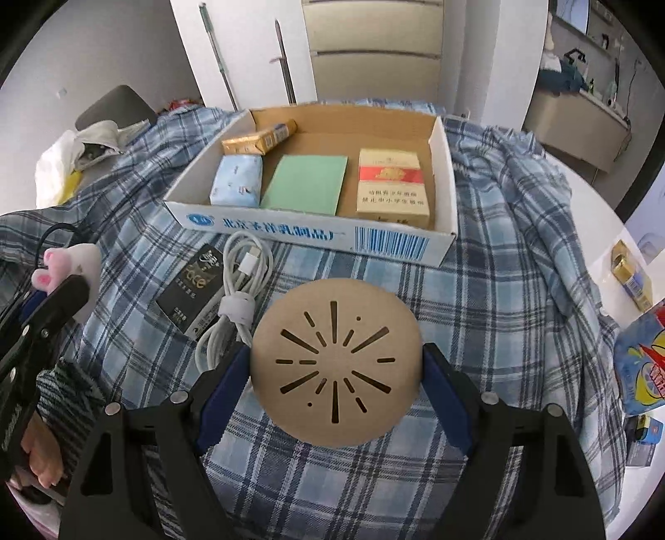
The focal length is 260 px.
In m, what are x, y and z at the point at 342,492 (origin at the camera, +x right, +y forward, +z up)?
(0.006, 0.109, -0.125)

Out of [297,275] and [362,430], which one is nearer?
[362,430]

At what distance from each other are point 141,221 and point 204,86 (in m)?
1.707

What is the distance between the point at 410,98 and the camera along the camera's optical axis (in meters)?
0.836

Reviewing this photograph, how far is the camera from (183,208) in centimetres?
18.6

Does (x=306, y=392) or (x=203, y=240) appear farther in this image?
(x=203, y=240)

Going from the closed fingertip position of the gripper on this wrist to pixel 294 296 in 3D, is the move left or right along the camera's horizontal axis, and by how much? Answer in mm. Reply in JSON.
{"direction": "left", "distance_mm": 18}

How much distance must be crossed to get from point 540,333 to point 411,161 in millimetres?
182

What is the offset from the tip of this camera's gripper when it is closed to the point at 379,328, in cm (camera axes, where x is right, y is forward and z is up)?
(1.9, -2.4, 1.5)

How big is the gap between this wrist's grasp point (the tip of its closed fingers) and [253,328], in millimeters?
67

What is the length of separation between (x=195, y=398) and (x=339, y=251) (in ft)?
0.480

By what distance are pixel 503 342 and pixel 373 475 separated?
12.2 centimetres

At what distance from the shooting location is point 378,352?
101 millimetres

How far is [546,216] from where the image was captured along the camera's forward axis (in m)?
0.151

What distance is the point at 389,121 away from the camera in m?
0.250

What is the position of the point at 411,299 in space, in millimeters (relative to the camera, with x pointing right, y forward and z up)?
(55, 169, -15)

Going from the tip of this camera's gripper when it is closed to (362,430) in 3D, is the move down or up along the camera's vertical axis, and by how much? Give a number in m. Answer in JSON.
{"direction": "down", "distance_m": 0.026}

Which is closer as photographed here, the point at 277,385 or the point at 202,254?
the point at 277,385

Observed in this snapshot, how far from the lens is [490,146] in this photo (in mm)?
219

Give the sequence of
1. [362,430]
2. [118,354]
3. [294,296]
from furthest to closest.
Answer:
[118,354] > [294,296] > [362,430]

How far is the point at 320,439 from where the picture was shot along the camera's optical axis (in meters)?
0.092

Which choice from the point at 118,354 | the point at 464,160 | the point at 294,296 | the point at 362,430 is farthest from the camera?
the point at 464,160

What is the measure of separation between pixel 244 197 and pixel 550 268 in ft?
0.835

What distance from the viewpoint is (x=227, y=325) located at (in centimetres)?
15.2

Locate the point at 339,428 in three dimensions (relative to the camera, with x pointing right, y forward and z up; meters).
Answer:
(0.003, 0.092, -0.062)

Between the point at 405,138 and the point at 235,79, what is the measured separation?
1621mm

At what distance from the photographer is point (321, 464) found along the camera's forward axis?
120mm
